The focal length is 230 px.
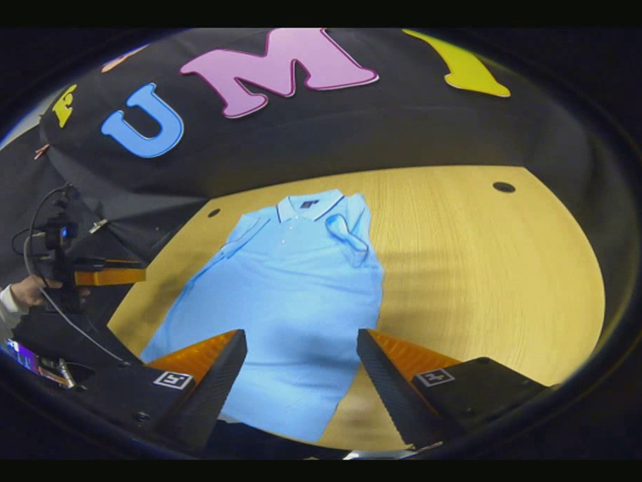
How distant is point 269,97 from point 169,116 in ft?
0.997

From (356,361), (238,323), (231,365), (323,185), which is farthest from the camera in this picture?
(323,185)

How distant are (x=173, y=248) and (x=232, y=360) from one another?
0.697 m

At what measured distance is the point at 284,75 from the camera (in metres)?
0.372

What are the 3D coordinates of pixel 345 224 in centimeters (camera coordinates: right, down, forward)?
(5.0, -3.8, 44.4)

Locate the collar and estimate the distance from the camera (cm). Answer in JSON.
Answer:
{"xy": [307, 204], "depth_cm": 55.3}

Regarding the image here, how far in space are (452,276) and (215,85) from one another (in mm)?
672

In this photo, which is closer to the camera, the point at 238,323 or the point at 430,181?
the point at 238,323

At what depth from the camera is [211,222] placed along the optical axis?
26.47 inches

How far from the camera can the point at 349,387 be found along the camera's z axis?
22.8 centimetres

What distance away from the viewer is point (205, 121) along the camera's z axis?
475mm

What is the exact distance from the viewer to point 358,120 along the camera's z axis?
47.5cm

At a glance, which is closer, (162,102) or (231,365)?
(231,365)

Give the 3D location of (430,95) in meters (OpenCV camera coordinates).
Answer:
(0.264, -0.375, 0.366)

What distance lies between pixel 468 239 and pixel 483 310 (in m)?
0.156

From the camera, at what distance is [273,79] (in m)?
0.381

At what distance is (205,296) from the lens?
0.425m

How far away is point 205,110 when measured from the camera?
443 mm

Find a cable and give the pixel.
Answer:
(65, 316)
